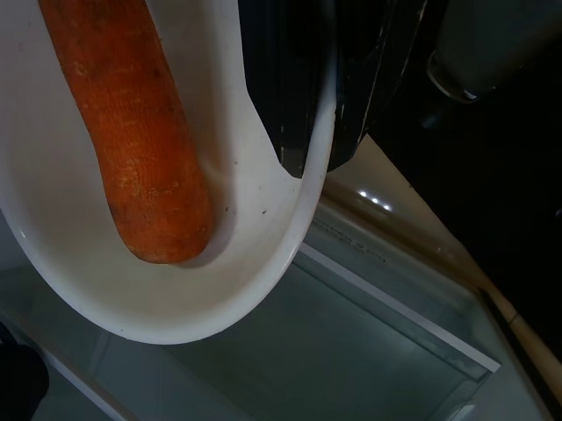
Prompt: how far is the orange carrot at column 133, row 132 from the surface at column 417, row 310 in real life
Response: 38.8 cm

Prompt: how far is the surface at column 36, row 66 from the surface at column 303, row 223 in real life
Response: 14.2 cm

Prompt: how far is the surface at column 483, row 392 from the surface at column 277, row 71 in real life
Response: 42.4 cm

